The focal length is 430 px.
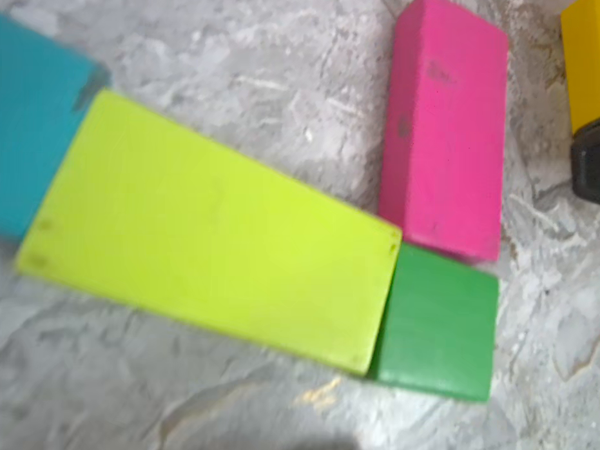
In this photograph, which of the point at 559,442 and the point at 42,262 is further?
the point at 559,442

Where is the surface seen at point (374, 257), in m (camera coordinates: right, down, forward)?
(0.015, 0.006, 0.087)

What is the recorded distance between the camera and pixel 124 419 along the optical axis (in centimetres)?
8.3

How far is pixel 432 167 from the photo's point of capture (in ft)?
0.31

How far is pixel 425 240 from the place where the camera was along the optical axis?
92mm

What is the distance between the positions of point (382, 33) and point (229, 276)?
0.07 meters

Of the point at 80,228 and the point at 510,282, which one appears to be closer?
the point at 80,228

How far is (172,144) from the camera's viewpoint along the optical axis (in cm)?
7.8

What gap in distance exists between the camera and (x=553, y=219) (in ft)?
0.41

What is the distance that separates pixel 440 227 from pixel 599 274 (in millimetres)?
80

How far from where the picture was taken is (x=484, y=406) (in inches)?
4.24

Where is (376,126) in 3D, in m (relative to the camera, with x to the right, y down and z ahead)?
(0.020, -0.023, 0.109)

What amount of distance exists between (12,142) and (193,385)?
0.05 m

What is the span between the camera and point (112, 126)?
76mm

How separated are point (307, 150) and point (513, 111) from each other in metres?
0.07

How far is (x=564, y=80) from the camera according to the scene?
137 millimetres

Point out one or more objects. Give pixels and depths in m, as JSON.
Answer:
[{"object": "green cube", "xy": [437, 323], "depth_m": 0.090}]

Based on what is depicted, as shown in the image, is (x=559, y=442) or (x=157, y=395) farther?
(x=559, y=442)
